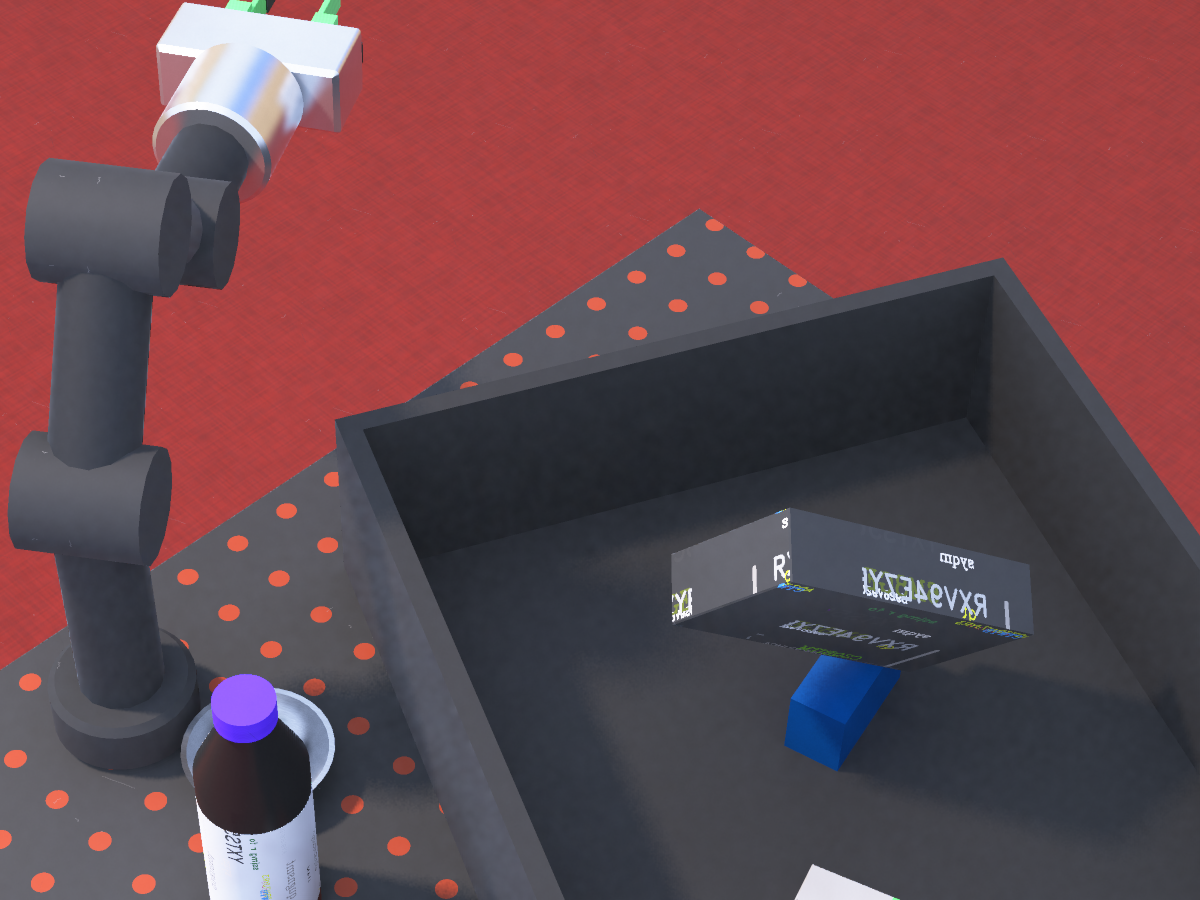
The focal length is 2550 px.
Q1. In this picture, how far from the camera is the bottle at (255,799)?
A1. 1.2 m.

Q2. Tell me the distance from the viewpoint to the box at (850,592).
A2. 1.2 m.

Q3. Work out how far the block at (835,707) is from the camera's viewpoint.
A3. 1.3 m.

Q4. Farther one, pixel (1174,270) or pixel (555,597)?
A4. Pixel (1174,270).

